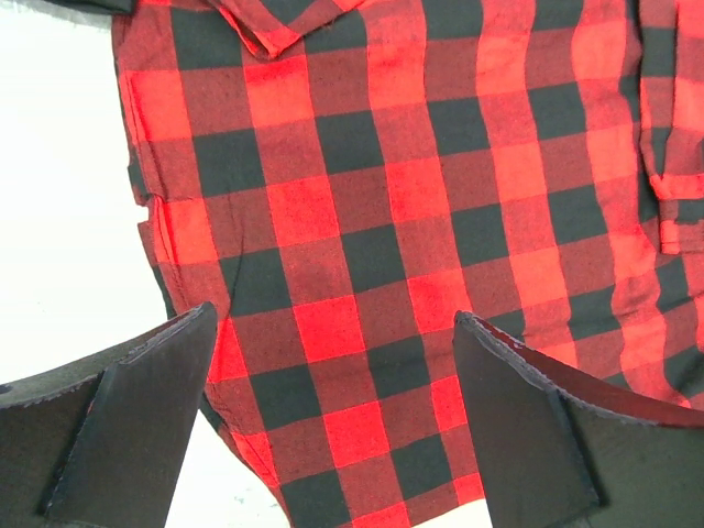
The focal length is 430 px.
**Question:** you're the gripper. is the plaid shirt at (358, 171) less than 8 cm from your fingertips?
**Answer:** Nope

